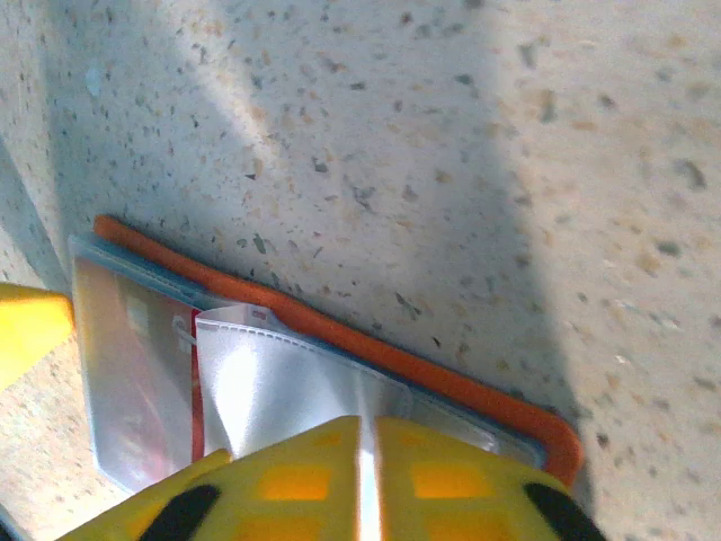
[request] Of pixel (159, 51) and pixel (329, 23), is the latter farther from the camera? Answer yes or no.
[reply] No.
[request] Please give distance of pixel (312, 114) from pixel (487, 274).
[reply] ~4.7 cm
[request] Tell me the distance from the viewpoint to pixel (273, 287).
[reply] I'd say 10.9 cm.
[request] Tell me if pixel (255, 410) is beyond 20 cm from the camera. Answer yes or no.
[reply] No.
